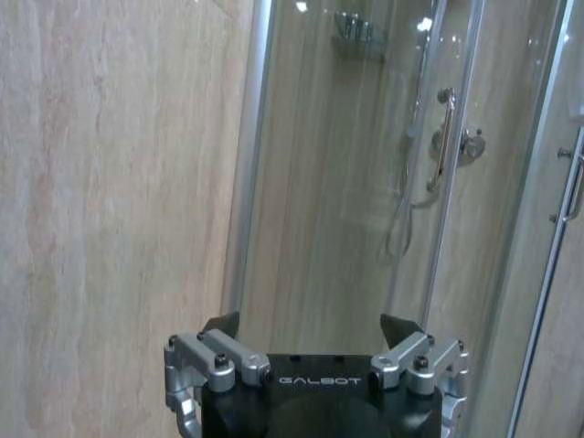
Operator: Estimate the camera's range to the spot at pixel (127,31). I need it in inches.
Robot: About 16.1in from the camera.
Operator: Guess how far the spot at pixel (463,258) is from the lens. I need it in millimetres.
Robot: Close to 1291mm.
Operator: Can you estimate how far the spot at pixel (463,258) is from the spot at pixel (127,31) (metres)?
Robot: I get 1.355m.
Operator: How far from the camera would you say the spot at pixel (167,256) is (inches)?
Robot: Close to 21.5in.
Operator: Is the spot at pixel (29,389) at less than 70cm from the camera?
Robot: Yes.
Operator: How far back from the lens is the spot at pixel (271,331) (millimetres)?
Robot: 753mm.
